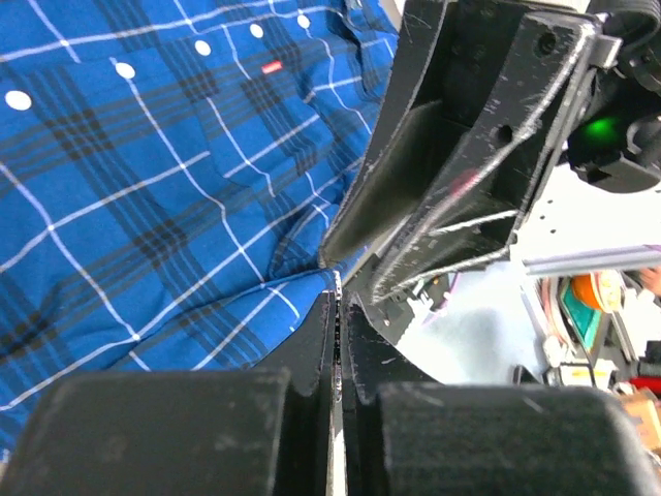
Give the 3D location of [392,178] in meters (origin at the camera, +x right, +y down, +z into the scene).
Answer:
(0.026, -0.032, 0.184)

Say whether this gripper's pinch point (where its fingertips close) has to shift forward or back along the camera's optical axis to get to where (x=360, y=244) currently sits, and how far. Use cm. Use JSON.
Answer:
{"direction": "forward", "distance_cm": 4.3}

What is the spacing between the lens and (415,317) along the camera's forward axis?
0.574m

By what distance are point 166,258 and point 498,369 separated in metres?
0.608

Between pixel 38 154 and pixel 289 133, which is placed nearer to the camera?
pixel 38 154

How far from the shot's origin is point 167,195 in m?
0.354

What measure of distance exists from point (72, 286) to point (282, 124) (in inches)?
10.52

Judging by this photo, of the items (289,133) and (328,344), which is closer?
(328,344)

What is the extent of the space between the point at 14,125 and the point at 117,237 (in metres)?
0.102

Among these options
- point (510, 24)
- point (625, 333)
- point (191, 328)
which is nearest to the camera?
point (510, 24)

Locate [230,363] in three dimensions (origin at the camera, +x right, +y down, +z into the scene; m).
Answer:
(-0.092, 0.100, 0.352)

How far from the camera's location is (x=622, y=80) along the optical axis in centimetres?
21.9

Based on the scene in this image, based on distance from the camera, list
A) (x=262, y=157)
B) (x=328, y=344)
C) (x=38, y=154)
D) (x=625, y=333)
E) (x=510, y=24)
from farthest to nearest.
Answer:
(x=625, y=333), (x=262, y=157), (x=38, y=154), (x=510, y=24), (x=328, y=344)

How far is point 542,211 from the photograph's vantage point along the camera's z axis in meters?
0.453

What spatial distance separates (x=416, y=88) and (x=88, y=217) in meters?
0.269

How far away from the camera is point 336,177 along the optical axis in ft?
1.650

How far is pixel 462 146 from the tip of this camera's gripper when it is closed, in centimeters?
7.7

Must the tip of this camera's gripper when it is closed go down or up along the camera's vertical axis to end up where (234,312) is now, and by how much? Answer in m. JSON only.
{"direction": "down", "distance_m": 0.039}

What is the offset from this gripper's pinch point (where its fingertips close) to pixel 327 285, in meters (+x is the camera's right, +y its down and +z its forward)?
(-0.009, 0.019, 0.272)

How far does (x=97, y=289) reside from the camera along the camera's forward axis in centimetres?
30.5

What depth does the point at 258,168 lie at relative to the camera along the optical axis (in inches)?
16.60

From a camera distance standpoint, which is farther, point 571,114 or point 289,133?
point 289,133

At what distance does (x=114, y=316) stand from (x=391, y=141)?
259 millimetres

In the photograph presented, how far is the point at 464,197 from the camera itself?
6.56 inches

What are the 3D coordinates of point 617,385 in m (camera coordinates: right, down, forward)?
(0.798, 0.389, 1.131)

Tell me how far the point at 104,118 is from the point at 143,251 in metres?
0.114

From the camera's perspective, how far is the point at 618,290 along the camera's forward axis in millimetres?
958
